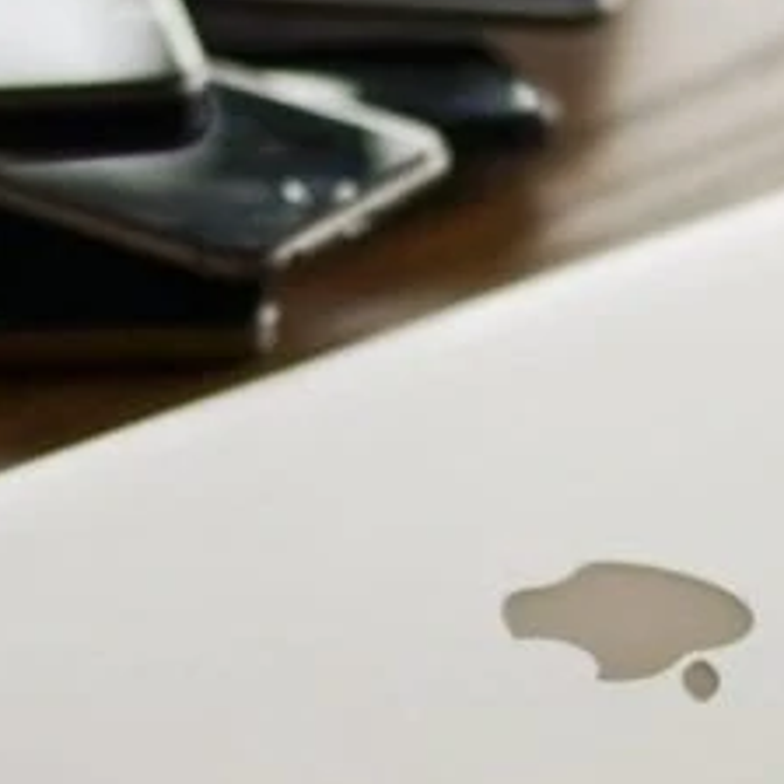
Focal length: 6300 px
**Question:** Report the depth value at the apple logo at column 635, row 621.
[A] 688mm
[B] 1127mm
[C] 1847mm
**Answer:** B

